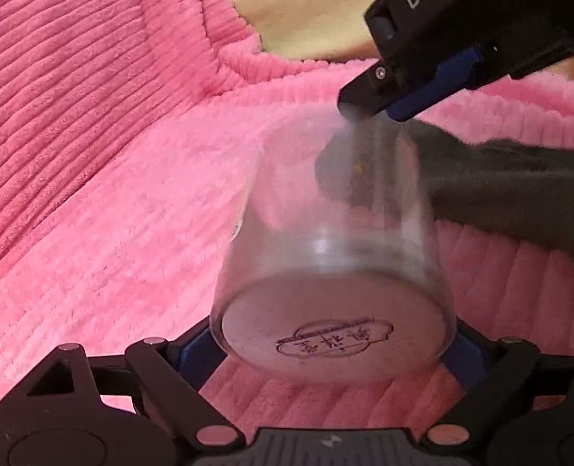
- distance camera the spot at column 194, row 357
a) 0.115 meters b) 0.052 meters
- a
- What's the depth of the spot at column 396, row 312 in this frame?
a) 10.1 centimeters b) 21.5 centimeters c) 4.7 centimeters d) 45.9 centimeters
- a
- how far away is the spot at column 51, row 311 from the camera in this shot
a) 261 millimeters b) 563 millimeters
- a
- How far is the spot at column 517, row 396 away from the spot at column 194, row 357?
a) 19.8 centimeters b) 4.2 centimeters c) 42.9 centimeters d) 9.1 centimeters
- d
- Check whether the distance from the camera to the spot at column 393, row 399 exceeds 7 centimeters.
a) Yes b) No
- a
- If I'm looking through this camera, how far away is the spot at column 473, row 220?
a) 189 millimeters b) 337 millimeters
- a
